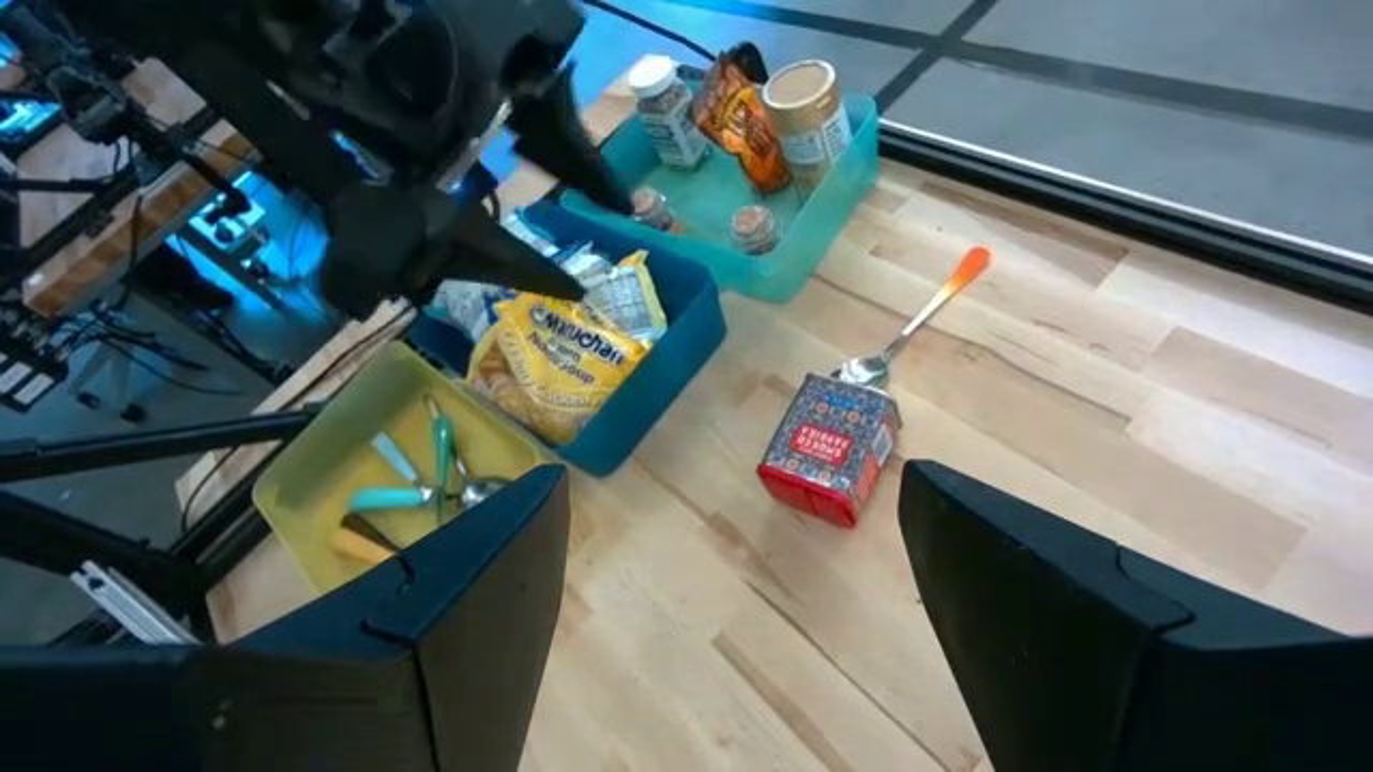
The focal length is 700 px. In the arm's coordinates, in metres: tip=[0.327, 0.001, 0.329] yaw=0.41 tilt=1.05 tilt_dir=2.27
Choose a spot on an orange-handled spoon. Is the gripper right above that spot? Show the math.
Orange-handled spoon: pixel (865, 372)
Where the gripper would land: (992, 767)
Offset right in the image ≈ -0.026 m
Offset up in the image ≈ 0.252 m
Image right, in the arm's axes = (cos(yaw), sin(yaw)) = (cos(0.41), sin(0.41)) = (0.917, 0.399)
Image up, in the arm's axes = (-sin(yaw), cos(yaw)) = (-0.399, 0.917)
Move = offset right × image right + offset up × image up = -0.026 × (0.917, 0.399) + 0.252 × (-0.399, 0.917) = (-0.124, 0.221) m
New position = tip + move = (0.327, 0.001) + (-0.124, 0.221) = (0.203, 0.222) m
Length of the move = √((-0.124)² + 0.221²) = 0.253 m
Lined up (within 0.02 m)? 0.253 ≥ 0.02, so no
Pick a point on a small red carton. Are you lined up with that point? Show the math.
Small red carton: pixel (827, 453)
Where the gripper would land: (992, 767)
Offset right in the image ≈ -0.054 m
Offset up in the image ≈ 0.174 m
Image right, in the arm's axes = (cos(yaw), sin(yaw)) = (cos(0.41), sin(0.41)) = (0.917, 0.399)
Image up, in the arm's axes = (-sin(yaw), cos(yaw)) = (-0.399, 0.917)
Move = offset right × image right + offset up × image up = -0.054 × (0.917, 0.399) + 0.174 × (-0.399, 0.917) = (-0.119, 0.138) m
New position = tip + move = (0.327, 0.001) + (-0.119, 0.138) = (0.208, 0.139) m
Length of the move = √((-0.119)² + 0.138²) = 0.182 m
Lined up (within 0.02 m)? 0.182 ≥ 0.02, so no
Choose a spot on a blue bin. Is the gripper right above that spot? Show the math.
Blue bin: pixel (608, 440)
Where the gripper would land: (992, 767)
Offset right in the image ≈ -0.217 m
Offset up in the image ≈ 0.224 m
Image right, in the arm's axes = (cos(yaw), sin(yaw)) = (cos(0.41), sin(0.41)) = (0.917, 0.399)
Image up, in the arm's axes = (-sin(yaw), cos(yaw)) = (-0.399, 0.917)
Move = offset right × image right + offset up × image up = -0.217 × (0.917, 0.399) + 0.224 × (-0.399, 0.917) = (-0.288, 0.119) m
New position = tip + move = (0.327, 0.001) + (-0.288, 0.119) = (0.039, 0.120) m
Length of the move = √((-0.288)² + 0.119²) = 0.312 m
Lined up (within 0.02 m)? 0.312 ≥ 0.02, so no
